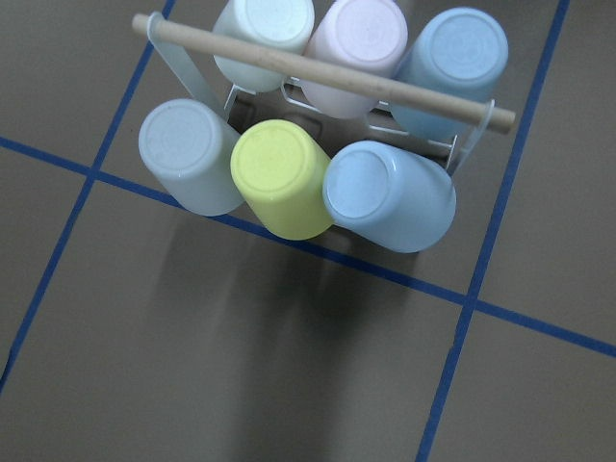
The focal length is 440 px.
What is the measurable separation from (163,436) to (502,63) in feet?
1.37

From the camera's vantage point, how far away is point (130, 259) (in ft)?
1.47

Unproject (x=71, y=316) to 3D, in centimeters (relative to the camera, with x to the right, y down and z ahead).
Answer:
(-23.6, 8.6, 44.2)

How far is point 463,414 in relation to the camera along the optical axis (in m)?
0.39

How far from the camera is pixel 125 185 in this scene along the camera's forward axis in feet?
1.51

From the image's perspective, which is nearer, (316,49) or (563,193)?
(316,49)

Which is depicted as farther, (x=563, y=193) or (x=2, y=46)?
(x=2, y=46)

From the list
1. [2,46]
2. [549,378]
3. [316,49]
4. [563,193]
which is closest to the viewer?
[316,49]

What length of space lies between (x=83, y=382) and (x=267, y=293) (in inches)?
7.81

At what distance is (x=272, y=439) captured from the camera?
15.95 inches

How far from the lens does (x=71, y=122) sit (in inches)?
18.87

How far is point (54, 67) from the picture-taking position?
493mm

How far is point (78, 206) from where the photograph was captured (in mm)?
462

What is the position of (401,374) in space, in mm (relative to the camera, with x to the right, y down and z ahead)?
(84, 132, 404)

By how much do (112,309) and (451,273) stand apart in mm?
331

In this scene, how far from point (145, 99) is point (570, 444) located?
20.59 inches

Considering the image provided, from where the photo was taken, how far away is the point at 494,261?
1.355ft

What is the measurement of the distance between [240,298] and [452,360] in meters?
0.20

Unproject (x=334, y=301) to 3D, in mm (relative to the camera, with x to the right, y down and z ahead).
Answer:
(24, 68, 421)

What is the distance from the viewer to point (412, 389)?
1.317ft

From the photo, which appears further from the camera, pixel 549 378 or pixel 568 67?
pixel 568 67

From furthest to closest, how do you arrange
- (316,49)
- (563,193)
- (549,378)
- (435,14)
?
1. (435,14)
2. (563,193)
3. (549,378)
4. (316,49)

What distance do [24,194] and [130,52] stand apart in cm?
19.0
